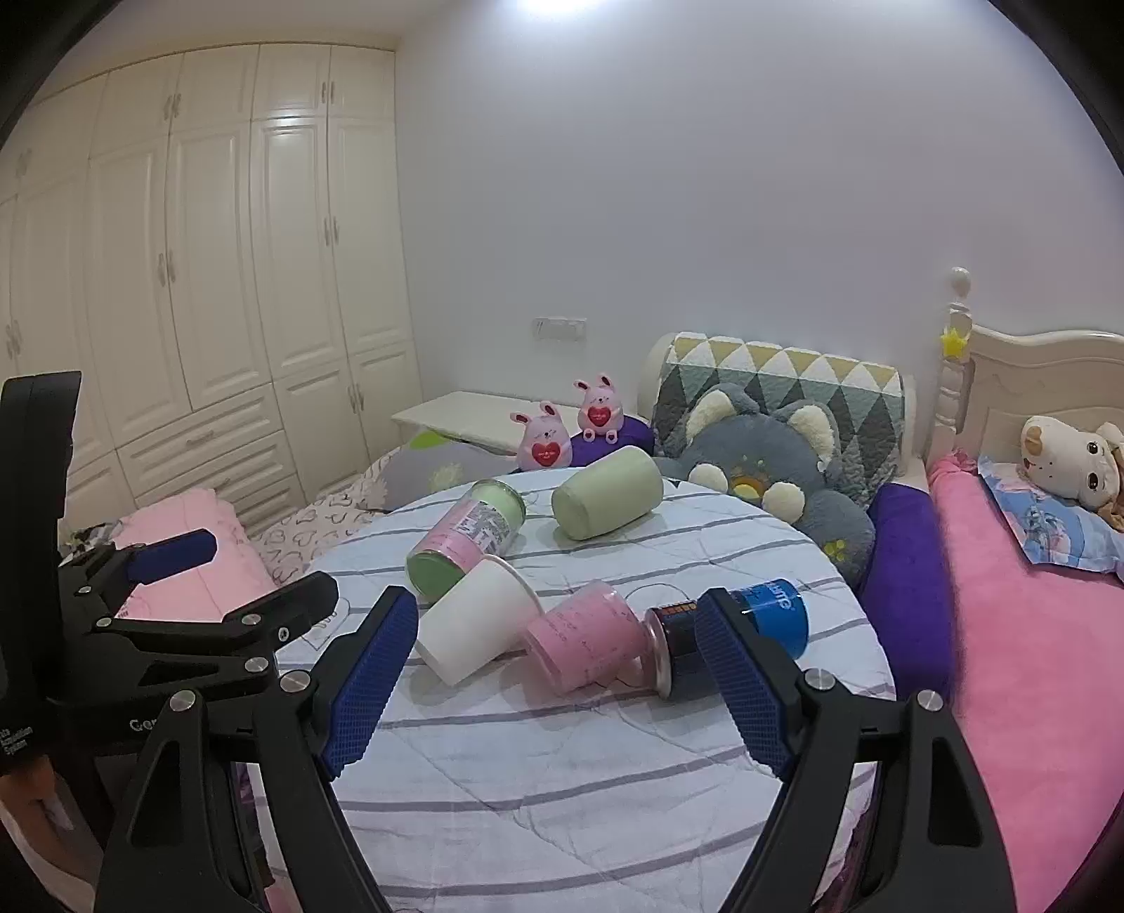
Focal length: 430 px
Taking horizontal pixel position as a number rising toward the right, does the grey plush toy score lower than the pink cup near (591,632)? -> no
If you nudge a selection box from the grey plush toy to the pink cup near (591,632) on this image using arrow keys, do you press left or right? -> left
Scanning the photo from top to bottom, which of the grey plush toy or the white paper cup near (482,616) would you reach last? -> the white paper cup
